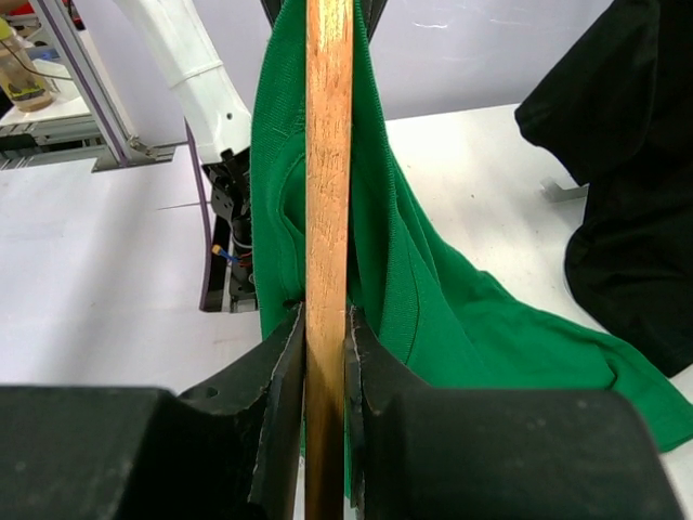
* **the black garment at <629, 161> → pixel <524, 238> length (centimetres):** 14.2
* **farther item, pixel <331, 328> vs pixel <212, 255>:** pixel <212, 255>
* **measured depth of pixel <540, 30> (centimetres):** 72.6
